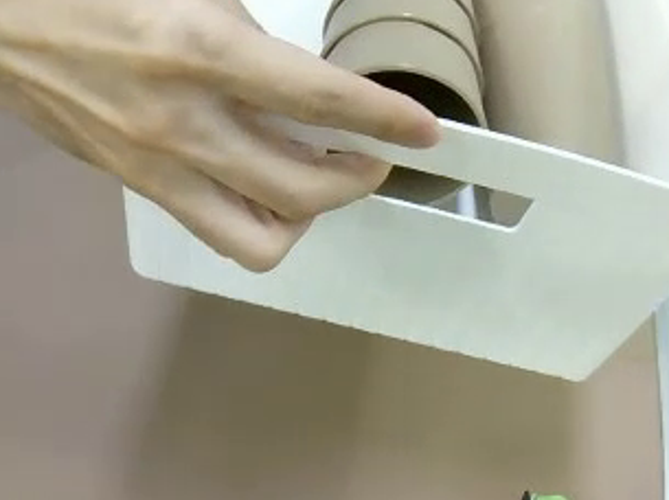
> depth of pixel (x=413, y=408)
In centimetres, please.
51.8 cm
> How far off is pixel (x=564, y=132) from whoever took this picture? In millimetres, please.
347 mm
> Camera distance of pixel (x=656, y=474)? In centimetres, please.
50.5 cm
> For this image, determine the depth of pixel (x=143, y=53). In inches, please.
7.9 in
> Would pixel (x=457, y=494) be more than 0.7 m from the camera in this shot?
No
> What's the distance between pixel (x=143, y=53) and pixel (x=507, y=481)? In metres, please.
0.388 m
